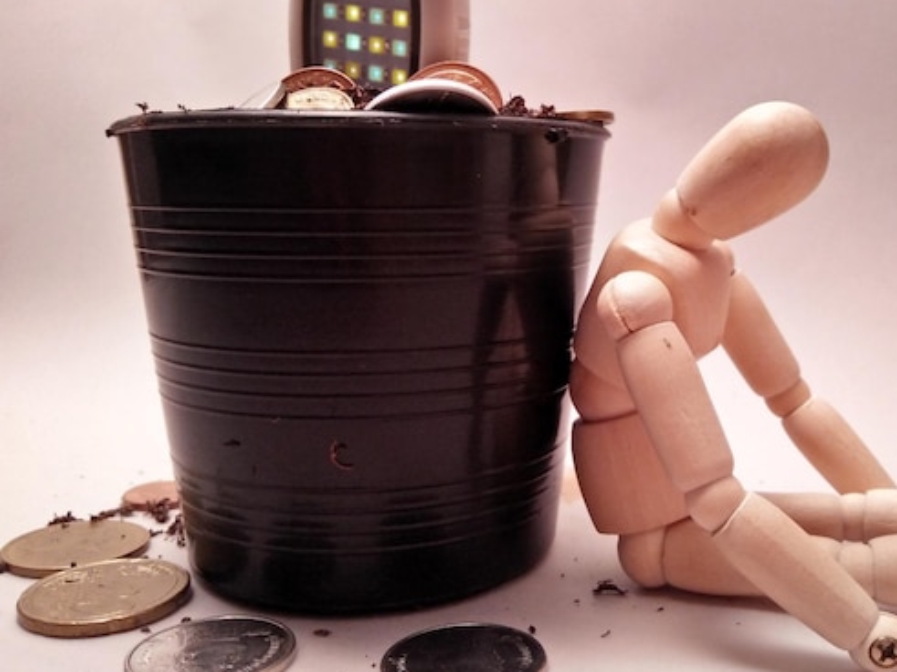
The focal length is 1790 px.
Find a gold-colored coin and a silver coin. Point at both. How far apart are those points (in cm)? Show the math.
Gold-colored coin: pixel (103, 598), depth ≈ 27.6 cm
Silver coin: pixel (433, 99), depth ≈ 26.0 cm
Offset across the image ≈ 9.2 cm
Depth offset = 27.6 - 26.0 = 1.6 cm
Distance = sqrt(offset across the image^2 + depth offset^2) = sqrt(9.2^2 + 1.6^2) = 9.3 cm
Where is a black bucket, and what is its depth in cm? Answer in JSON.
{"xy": [364, 344], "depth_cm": 26.4}
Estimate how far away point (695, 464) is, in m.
0.255
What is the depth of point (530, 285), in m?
0.278
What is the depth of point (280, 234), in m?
0.261
